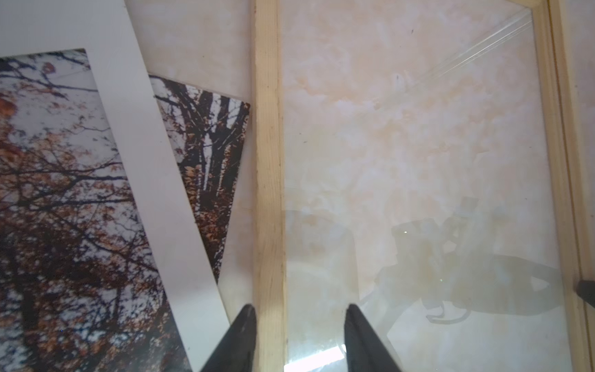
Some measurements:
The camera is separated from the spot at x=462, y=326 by 190 mm.
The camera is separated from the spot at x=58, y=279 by 113 mm.
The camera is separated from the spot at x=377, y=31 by 191 mm.
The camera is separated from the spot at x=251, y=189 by 148 mm.
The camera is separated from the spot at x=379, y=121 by 183 mm.
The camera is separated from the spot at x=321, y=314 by 154 mm.
